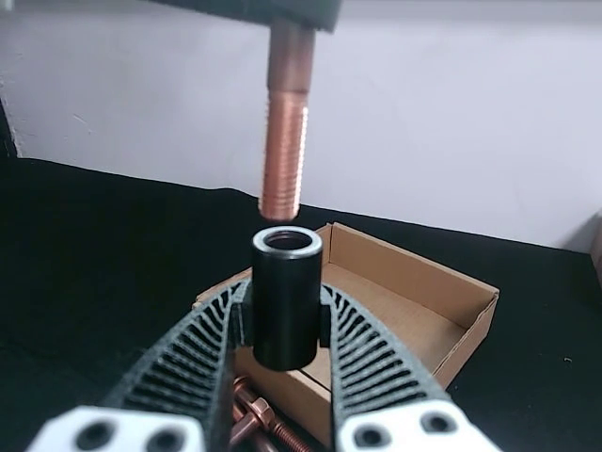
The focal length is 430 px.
Input: If you measured the short black cylindrical sleeve with a tape, what would you get along its longest side? I need it in inches.
Output: 1.6
Input: Give me the range from the camera to the short black cylindrical sleeve. I need it in inches.
Output: 4.4
Input: Find the true width of the short black cylindrical sleeve. I need it in inches.
Output: 0.7
